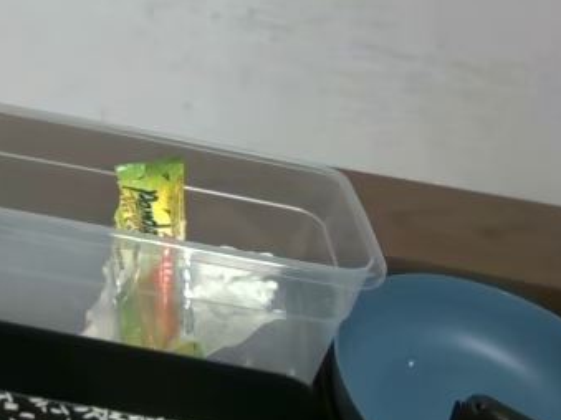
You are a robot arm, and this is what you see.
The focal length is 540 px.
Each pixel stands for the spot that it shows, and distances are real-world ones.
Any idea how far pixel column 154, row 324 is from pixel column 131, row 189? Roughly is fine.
Approx. 0.10 m.
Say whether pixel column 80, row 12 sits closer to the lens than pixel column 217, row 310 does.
No.
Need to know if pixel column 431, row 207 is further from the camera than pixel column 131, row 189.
Yes.
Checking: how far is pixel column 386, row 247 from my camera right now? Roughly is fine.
Approx. 0.51 m.
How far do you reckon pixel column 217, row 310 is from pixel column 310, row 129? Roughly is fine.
Approx. 0.39 m.
